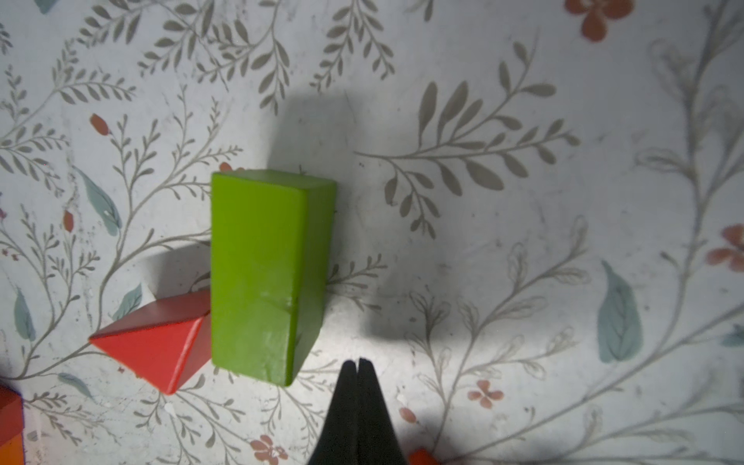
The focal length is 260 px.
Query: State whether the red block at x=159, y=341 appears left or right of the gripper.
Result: left
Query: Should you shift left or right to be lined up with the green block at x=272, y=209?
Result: left
